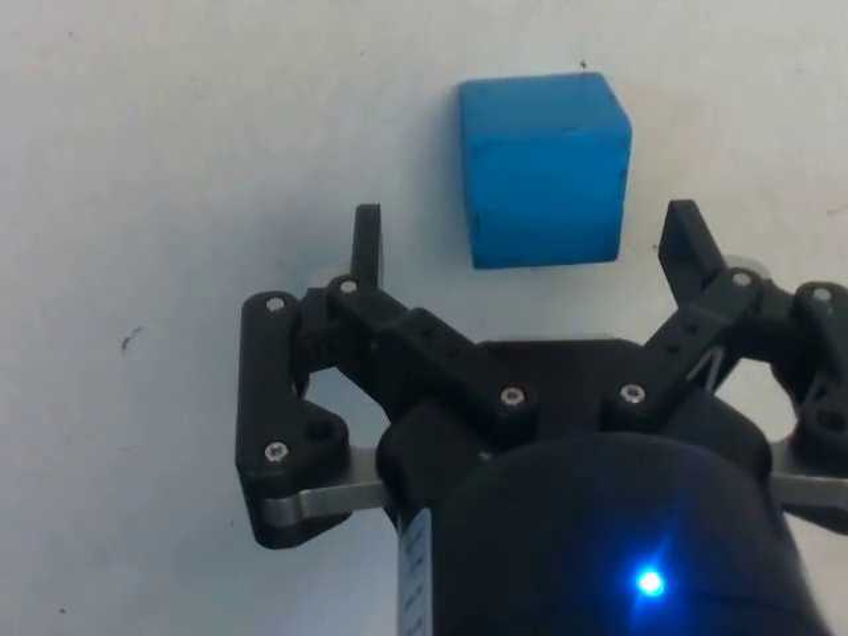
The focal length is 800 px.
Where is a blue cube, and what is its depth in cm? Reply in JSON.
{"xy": [546, 139], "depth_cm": 24.3}
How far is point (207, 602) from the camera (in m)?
0.468
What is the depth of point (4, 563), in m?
0.442
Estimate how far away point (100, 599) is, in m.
0.464
